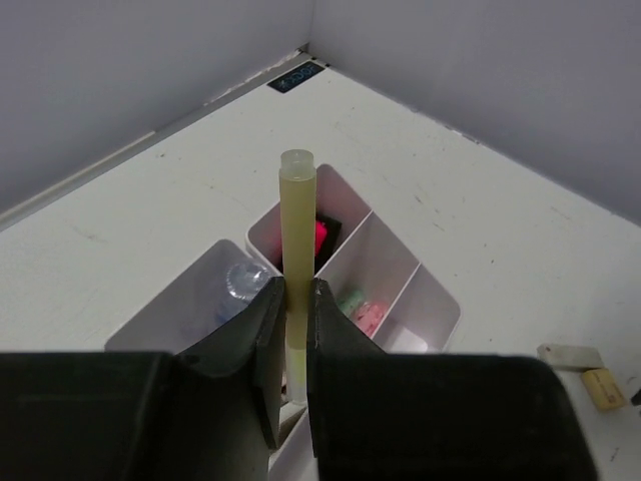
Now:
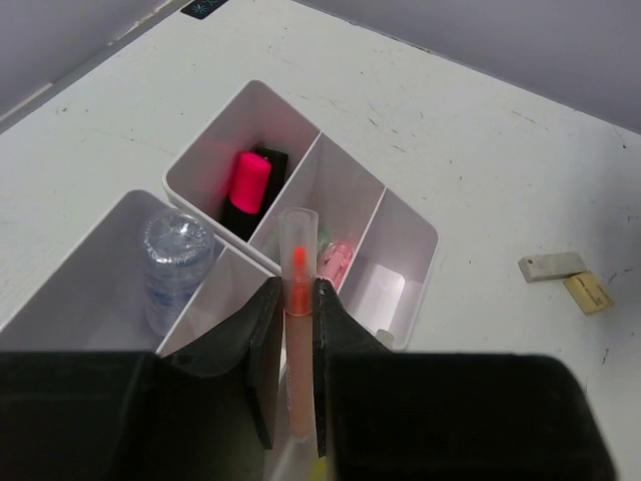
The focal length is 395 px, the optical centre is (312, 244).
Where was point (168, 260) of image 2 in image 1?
[242, 297]
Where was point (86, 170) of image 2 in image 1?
[171, 208]
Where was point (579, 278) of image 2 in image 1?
[595, 373]
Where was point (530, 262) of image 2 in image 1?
[548, 349]
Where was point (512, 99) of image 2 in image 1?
[551, 196]
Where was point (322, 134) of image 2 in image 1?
[372, 213]
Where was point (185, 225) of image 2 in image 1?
[258, 273]
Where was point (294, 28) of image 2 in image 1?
[361, 109]
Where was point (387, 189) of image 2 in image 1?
[420, 265]
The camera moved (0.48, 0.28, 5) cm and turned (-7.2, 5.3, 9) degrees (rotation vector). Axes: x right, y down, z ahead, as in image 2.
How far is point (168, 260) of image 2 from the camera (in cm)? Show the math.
Match in image 1: (242, 297)
Lens distortion: small
Corrected for the turn = (242, 297) rotated by (7.2, -5.3, -9) degrees = (210, 261)
Shift in x = 210 - 168 = 42 px
Pixels from centre = 210 - 312 = -102 px
Depth = (focal length * move right - pixels from centre * move ahead) / shift = (395 * 0.48 - (-102) * 5) / 42 = (189.6 - (-510)) / 42 = 699.6 / 42 = 16.7 cm
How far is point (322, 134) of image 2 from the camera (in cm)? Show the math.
Match in image 1: (372, 213)
Lens distortion: small
Corrected for the turn = (372, 213) rotated by (7.2, -5.3, -9) degrees = (326, 157)
Shift in y = 157 - 134 = 23 px
Pixels from centre = 157 - 244 = -87 px
Depth = (focal length * move down - pixels from centre * move ahead) / shift = (395 * 0.28 - (-87) * 5) / 23 = (110.6 - (-435)) / 23 = 545.6 / 23 = 23.7 cm
